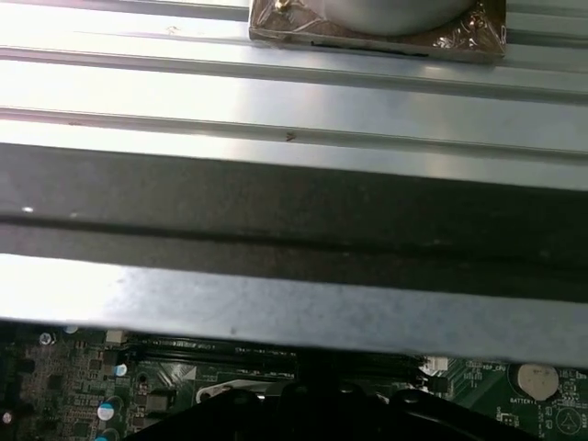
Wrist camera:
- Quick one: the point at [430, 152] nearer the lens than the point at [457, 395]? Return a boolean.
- false
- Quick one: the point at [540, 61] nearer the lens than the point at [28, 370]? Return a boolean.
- false
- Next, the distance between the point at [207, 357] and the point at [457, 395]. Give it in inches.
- 4.9in
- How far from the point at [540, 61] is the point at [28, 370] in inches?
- 13.5in
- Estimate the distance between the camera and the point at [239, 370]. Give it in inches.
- 7.0in
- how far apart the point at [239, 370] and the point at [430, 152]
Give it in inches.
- 6.7in
